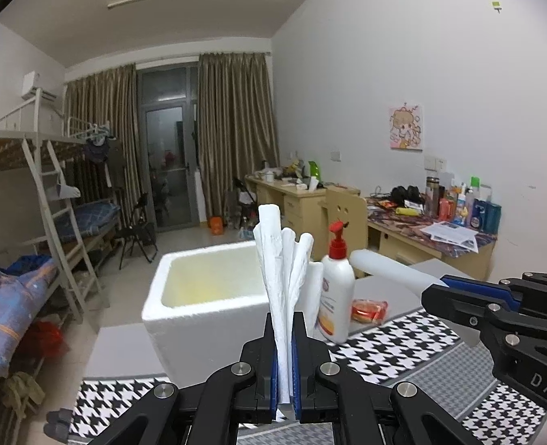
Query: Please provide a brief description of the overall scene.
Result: The photo shows a room with a bunk bed on the left, tall curtains beside a glazed door at the back, and cluttered desks along the right wall. In the foreground, a white box, a white bottle with a red pump top and a small red packet rest on a surface with a black-and-white pattern. Black gripper parts are visible at the bottom and right edges, with white, tissue-like material in front of the box.
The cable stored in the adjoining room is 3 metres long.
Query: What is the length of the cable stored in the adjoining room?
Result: The cable is 3 metres long.
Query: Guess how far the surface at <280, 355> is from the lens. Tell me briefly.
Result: Looks like 0.090 meters.
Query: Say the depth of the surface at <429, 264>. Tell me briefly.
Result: About 0.613 meters from the camera.
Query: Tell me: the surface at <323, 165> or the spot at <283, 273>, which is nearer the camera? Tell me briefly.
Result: The spot at <283, 273> is the nearer one.
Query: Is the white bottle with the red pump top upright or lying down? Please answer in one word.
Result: Upright
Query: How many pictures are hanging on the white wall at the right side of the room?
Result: One picture
